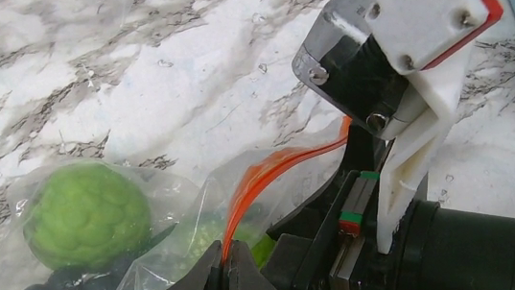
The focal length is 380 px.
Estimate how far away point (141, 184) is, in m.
0.278
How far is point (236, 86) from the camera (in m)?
0.296
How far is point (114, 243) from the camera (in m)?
0.231
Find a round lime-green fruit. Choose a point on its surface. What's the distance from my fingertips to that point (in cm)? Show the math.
Where the fingertips would meet: at (227, 248), depth ≈ 14.9 cm
Round lime-green fruit: at (87, 215), depth ≈ 22.3 cm
Ahead = object depth - fingertip depth = 22.3 - 14.9 = 7.4 cm
Right of the fingertips ≈ -8.7 cm
Down from the fingertips ≈ -1.0 cm
Straight-line distance = √(ahead² + right² + down²) = √(7.4² + (-8.7)² + (-1.0)²) = 11.5 cm
